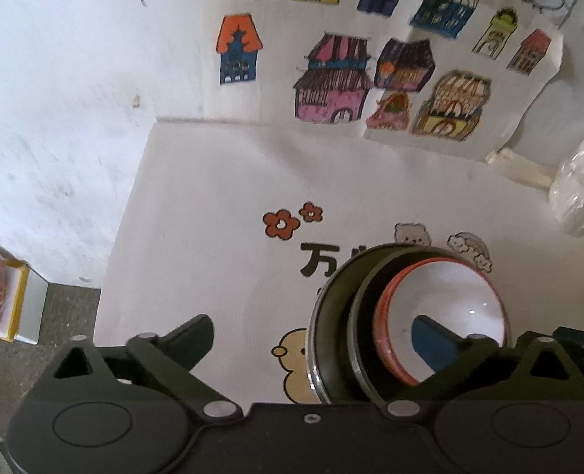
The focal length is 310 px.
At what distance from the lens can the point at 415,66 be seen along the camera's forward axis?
0.889 feet

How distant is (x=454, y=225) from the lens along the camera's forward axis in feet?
1.01

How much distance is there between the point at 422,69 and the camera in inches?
10.76

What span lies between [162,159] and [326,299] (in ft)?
0.74

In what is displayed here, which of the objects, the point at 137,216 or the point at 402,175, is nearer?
the point at 137,216

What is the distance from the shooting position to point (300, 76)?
29.3 cm

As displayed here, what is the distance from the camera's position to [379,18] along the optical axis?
22.9 centimetres

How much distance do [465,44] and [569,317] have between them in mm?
343

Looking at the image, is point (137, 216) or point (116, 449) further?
point (137, 216)

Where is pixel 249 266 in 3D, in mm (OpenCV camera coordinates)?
(-36, 25, 258)

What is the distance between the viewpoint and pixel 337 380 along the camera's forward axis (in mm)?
178

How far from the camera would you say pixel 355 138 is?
35.3cm

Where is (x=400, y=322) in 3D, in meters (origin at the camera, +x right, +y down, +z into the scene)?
(0.065, 0.052, 0.176)

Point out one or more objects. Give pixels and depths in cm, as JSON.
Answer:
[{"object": "dark bowl", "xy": [359, 311], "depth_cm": 18.4}, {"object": "yellow duck", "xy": [292, 365], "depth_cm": 22.0}, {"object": "bare tabletop", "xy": [209, 227], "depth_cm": 27.2}, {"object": "white bowl", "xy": [447, 303], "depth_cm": 18.2}]

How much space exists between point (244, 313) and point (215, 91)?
0.761 feet

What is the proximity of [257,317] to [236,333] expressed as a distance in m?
0.02

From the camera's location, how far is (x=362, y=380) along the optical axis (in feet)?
0.54

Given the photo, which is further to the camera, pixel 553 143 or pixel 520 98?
pixel 553 143
